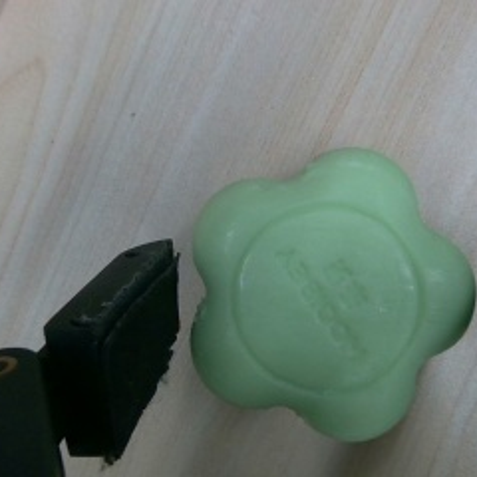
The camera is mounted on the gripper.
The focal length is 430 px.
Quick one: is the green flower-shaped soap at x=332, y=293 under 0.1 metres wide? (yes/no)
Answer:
yes
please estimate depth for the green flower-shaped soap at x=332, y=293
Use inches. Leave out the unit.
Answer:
3.5
